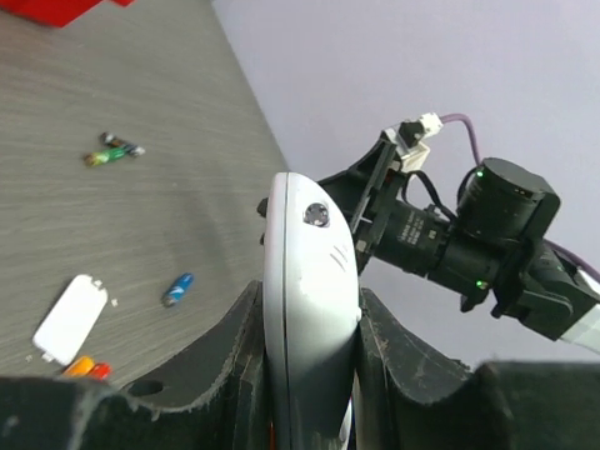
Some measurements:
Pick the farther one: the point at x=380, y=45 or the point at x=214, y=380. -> point at x=380, y=45
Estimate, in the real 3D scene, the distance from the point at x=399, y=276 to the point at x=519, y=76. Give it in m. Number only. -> 0.375
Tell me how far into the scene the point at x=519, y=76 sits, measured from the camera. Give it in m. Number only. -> 0.757
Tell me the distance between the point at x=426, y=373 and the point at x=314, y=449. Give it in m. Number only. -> 0.038
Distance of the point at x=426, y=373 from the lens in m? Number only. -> 0.078
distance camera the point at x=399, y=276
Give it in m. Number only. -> 0.838
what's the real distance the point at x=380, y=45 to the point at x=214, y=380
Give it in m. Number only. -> 0.836
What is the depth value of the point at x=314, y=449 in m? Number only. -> 0.102
